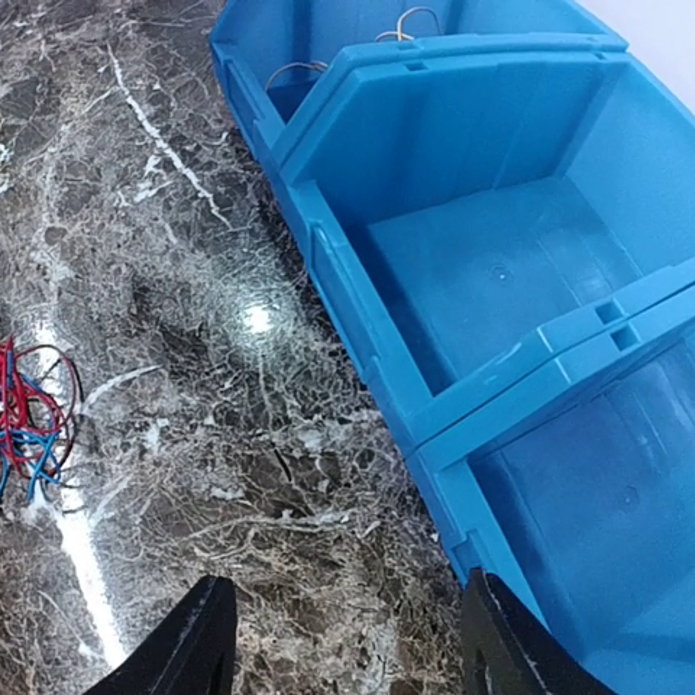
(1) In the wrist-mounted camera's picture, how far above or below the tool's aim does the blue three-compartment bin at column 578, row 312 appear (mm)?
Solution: Looking through the wrist camera, the vertical separation between the gripper's forward line and the blue three-compartment bin at column 578, row 312 is 32 mm up.
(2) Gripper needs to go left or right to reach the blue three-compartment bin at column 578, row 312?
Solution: Compared with the jaws, the blue three-compartment bin at column 578, row 312 is off to the right.
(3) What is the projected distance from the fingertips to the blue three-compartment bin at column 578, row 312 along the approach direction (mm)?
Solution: Looking down the gripper's axis, the fingertips are behind the blue three-compartment bin at column 578, row 312 by 82 mm.
